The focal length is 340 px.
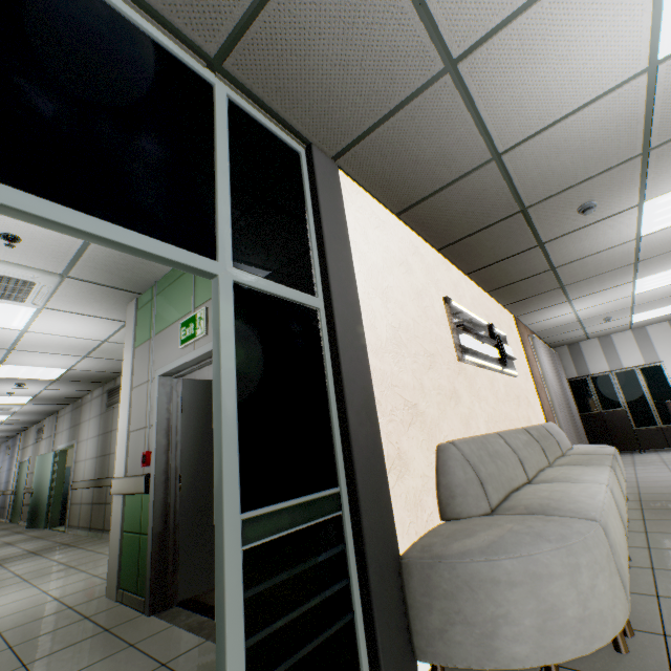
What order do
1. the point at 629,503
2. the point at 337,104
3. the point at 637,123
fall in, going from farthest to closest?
the point at 629,503, the point at 637,123, the point at 337,104

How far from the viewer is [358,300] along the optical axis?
230 cm

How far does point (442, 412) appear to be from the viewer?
290 cm

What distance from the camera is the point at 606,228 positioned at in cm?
413

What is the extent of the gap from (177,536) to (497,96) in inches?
177

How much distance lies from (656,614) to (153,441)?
3988 millimetres

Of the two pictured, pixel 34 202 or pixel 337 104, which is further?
pixel 337 104

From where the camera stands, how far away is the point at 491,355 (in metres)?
4.50

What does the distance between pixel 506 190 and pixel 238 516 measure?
3.50m

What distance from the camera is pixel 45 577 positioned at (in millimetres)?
4496

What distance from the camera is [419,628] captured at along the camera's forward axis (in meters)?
1.64

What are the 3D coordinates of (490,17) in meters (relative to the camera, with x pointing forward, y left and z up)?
(1.85, -0.85, 1.75)

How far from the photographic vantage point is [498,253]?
173 inches

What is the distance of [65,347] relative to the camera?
5.62 meters

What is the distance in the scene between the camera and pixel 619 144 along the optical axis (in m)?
2.85

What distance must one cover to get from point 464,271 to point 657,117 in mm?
2378

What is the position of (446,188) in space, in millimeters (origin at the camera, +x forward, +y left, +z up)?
(3109, -1025, 1365)

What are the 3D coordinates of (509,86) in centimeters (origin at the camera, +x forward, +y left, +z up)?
(224, -116, 166)

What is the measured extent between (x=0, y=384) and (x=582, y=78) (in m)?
10.4

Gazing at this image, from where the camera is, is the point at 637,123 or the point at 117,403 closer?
the point at 637,123

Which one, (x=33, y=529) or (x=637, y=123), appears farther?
(x=33, y=529)

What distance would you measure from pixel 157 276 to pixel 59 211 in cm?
302

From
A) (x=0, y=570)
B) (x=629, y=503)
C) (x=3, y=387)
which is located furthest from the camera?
(x=3, y=387)
